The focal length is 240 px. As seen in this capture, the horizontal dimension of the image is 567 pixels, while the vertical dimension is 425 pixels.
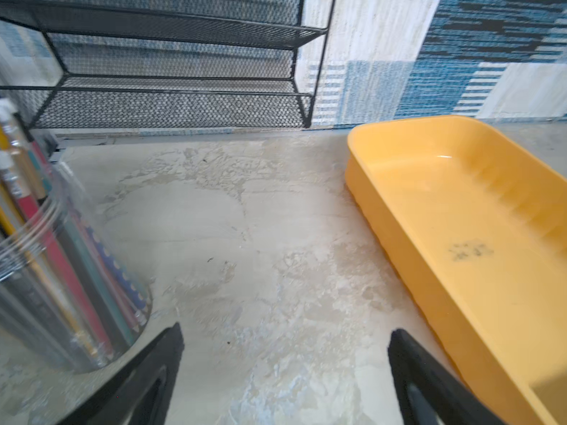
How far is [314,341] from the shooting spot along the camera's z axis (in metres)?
0.223

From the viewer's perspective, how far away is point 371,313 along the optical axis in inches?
9.52

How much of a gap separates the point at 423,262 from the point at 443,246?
108mm

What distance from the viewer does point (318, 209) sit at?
0.320 meters

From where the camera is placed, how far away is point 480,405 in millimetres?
60

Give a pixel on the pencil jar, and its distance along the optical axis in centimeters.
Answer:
(29,257), 12.3 centimeters

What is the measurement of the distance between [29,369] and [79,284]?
117mm

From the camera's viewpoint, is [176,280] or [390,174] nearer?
[176,280]

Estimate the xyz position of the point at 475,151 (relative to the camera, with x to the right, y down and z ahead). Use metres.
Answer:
(0.303, -0.091, 0.369)

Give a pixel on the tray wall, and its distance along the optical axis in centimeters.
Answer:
[402, 264], 24.6 centimeters

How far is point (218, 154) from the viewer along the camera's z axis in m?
0.376

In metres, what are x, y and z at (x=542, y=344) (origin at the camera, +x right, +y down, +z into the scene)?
(0.250, 0.119, 0.228)

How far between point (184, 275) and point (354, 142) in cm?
25.4

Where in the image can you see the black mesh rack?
[178,105]

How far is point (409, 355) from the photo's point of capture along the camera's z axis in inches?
3.20

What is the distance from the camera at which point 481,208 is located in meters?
0.334

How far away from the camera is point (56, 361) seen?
17.6 centimetres

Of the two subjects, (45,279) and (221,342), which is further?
(221,342)

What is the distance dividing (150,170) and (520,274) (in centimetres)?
48.6

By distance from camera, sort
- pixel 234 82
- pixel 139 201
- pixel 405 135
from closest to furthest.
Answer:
pixel 139 201
pixel 405 135
pixel 234 82
